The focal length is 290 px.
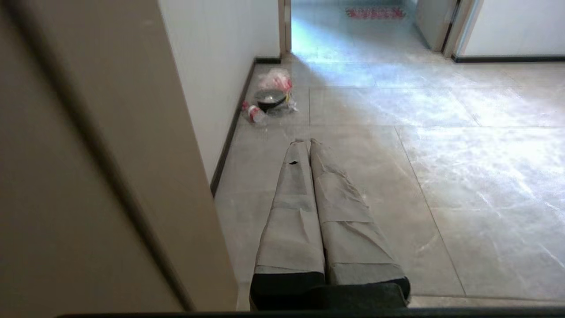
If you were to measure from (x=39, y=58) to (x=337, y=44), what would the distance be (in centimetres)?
237.4

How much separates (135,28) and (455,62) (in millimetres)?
2195

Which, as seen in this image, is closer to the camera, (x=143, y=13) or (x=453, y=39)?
(x=143, y=13)

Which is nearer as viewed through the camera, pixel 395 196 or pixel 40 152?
pixel 40 152

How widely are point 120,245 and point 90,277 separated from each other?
1.20 inches

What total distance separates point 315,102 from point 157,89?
4.339 feet

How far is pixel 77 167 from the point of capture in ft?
0.573

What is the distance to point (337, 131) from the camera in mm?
1341

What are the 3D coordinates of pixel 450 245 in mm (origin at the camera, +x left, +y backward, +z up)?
(-509, -869, -249)

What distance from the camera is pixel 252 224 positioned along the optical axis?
3.119ft

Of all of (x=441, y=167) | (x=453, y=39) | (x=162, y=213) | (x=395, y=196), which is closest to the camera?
(x=162, y=213)

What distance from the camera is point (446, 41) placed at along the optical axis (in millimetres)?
2007

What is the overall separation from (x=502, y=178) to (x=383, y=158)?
1.432 ft

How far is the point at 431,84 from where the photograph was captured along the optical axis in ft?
5.547

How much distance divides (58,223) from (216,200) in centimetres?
88.9

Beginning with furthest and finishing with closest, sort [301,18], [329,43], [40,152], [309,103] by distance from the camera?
[301,18] → [329,43] → [309,103] → [40,152]

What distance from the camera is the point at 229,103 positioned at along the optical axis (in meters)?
1.318

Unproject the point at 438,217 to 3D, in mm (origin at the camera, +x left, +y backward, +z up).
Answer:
(-518, -948, -181)

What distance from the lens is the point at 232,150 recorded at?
4.134 feet

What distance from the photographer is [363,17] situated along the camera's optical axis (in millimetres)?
2867

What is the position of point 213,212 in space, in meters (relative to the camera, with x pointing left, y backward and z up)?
(0.130, -0.537, -0.091)

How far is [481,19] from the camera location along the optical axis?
1.751 meters
